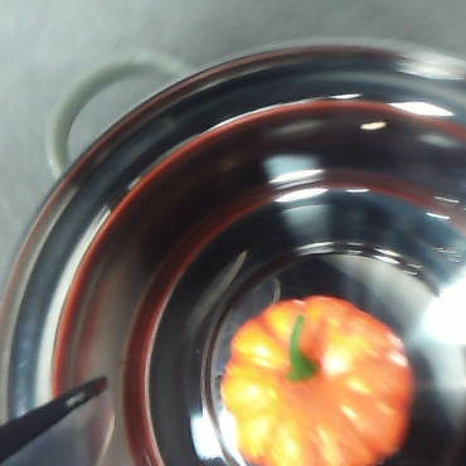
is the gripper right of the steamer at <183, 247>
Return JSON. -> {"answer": true}
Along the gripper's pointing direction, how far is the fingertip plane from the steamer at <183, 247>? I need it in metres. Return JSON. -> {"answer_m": 0.126}
